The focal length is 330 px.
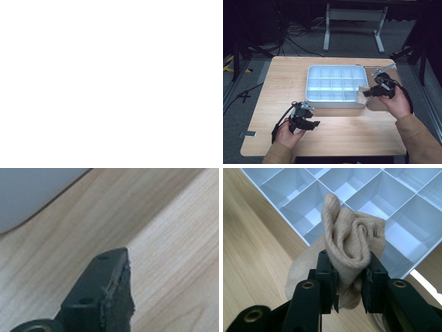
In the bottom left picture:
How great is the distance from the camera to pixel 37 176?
15.6cm

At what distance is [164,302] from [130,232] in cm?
4.2

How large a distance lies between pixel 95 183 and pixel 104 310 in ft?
0.40

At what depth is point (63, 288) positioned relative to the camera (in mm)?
168

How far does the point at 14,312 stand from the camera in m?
0.17

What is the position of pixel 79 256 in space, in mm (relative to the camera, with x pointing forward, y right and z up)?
(174, -14, -4)

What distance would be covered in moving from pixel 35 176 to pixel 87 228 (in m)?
0.04

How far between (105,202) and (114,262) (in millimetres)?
88

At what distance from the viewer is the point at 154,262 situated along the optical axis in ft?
0.56

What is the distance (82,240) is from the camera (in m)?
0.18

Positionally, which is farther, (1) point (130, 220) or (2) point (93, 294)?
(1) point (130, 220)

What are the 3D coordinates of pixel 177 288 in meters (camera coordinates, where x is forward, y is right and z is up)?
(0.164, 0.034, -0.020)

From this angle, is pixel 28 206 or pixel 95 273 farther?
pixel 28 206

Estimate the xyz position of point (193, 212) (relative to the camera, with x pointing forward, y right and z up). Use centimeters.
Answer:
(17.9, 4.6, 2.1)

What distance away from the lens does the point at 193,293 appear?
162 mm

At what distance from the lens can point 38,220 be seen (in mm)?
183

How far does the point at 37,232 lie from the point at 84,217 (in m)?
0.03

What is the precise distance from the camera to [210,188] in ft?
0.60

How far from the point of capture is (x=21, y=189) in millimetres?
156
